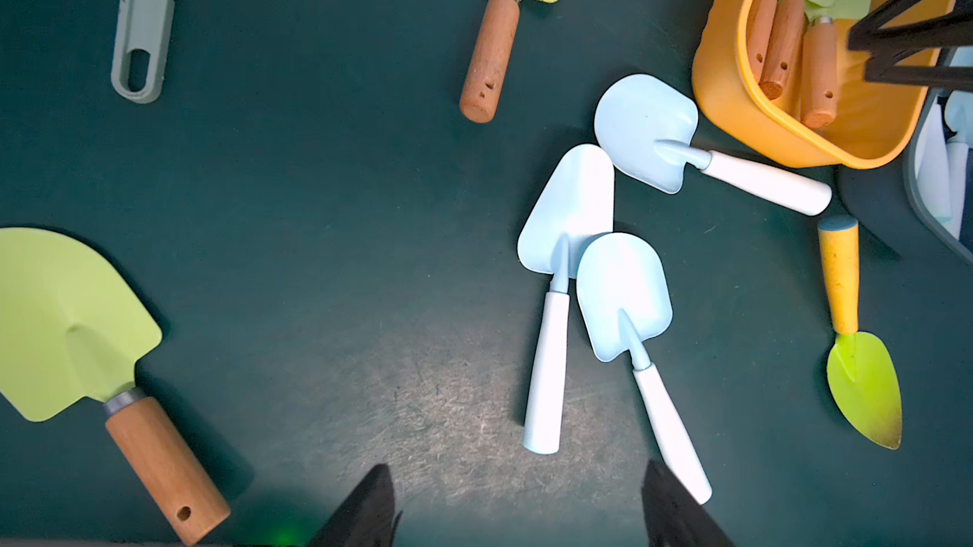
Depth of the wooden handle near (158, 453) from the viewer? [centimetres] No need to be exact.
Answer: 21 cm or so.
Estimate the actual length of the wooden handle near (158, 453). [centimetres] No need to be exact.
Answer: 8 cm.
